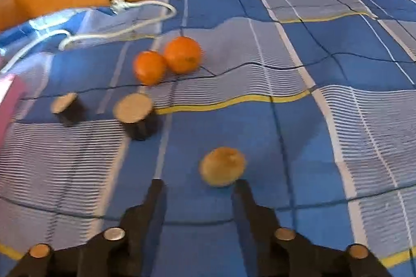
Q: In this image, is the tan fruit at [223, 167] narrower than 6 centimetres? Return a boolean.
A: true
Q: what depth is the tan fruit at [223, 167] at
In cm, please. Spell it out.
A: sixteen centimetres
